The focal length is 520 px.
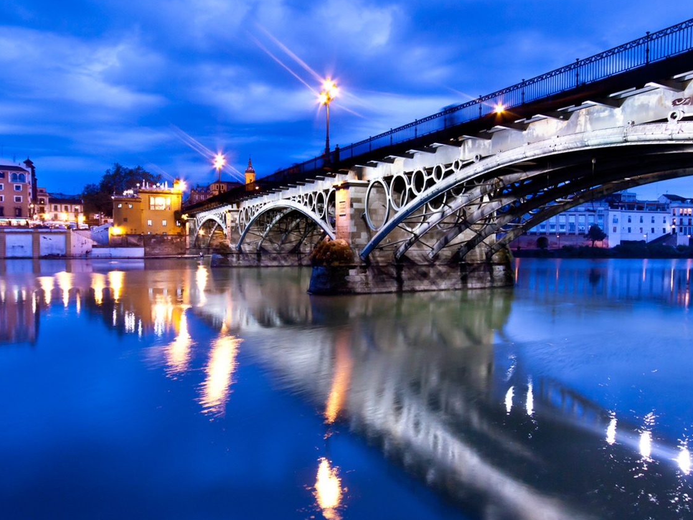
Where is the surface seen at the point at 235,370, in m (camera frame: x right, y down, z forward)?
(-2.12, 2.15, 10.48)

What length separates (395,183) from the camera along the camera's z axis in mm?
23354

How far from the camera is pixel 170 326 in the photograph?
16149 millimetres

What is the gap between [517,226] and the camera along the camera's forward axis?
23158 mm

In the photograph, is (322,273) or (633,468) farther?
(322,273)

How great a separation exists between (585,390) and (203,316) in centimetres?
1309

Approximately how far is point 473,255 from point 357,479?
21.1m

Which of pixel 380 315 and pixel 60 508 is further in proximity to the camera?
pixel 380 315

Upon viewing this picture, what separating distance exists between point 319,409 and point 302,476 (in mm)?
2305

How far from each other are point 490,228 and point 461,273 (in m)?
3.63

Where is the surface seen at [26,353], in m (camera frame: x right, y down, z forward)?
(-7.02, 2.05, 12.32)

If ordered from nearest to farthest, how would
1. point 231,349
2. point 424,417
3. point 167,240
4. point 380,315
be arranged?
point 424,417 → point 231,349 → point 380,315 → point 167,240

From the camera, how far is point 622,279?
3551 cm

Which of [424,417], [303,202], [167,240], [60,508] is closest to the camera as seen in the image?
[60,508]

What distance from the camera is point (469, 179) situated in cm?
1831

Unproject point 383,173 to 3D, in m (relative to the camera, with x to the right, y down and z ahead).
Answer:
(1.73, -3.91, 23.48)

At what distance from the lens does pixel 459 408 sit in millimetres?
7820

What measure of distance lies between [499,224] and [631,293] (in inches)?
375

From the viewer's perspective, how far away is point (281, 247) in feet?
165

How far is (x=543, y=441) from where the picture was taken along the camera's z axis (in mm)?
6431

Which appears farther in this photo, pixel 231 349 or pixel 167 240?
pixel 167 240

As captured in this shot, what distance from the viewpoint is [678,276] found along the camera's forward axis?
3860cm

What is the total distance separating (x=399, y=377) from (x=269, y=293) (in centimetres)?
1742
